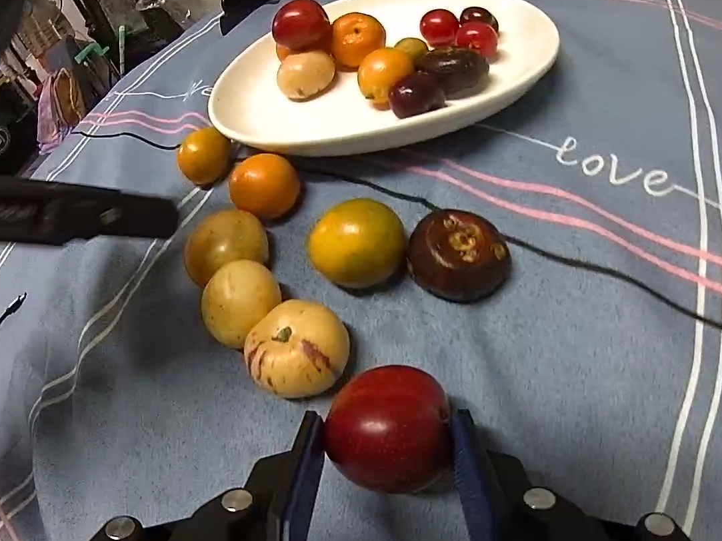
In this frame rotated by 180 degrees, is the small orange fruit seen at 263,182 to the left or right of the dark fruit seen at 456,254? -> Right
In a horizontally flipped copy of this photo, which side would the dark fruit seen at 456,254 be on compared with the small orange fruit seen at 263,182, left or right? -> Left
